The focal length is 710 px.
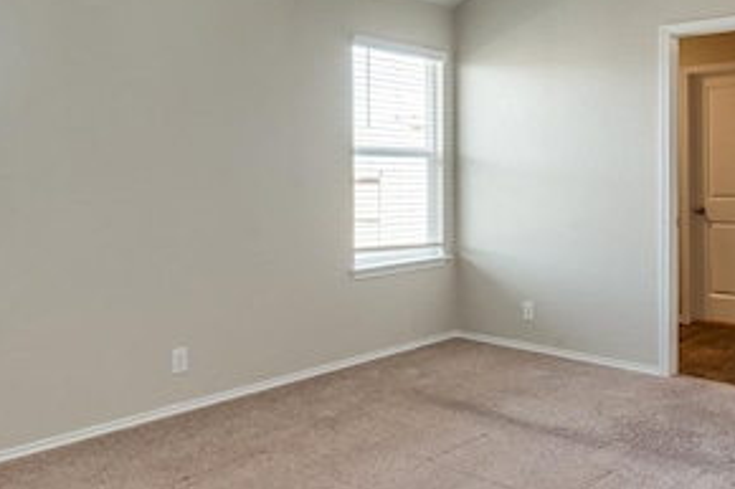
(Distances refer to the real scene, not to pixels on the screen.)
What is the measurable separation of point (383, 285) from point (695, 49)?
328cm

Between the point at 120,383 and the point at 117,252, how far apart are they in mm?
642

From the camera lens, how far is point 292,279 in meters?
4.33

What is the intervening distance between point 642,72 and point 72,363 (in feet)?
11.4

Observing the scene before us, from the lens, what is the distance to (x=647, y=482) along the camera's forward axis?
2.82 metres

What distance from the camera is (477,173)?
5093 mm

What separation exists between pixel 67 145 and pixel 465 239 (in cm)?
283

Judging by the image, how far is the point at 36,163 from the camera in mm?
3312

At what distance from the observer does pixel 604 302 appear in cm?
445

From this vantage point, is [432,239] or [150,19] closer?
[150,19]

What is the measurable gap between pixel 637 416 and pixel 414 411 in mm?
1127

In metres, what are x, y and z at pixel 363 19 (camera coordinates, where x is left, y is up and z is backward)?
(0.01, 1.47, -4.52)

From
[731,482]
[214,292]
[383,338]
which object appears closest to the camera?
[731,482]

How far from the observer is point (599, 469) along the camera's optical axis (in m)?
2.95

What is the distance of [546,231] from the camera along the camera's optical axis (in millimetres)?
4721

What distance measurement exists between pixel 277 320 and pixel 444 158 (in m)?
1.77

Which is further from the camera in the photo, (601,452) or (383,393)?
(383,393)

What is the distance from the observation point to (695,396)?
3.82 metres

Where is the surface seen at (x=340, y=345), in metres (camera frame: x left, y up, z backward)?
(0.15, -0.63, -4.61)

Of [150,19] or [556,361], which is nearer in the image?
[150,19]

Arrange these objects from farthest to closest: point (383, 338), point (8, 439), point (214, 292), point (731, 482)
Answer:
point (383, 338)
point (214, 292)
point (8, 439)
point (731, 482)

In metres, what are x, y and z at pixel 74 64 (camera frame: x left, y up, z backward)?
(1.34, 0.85, -3.38)

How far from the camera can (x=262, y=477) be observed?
9.94 ft
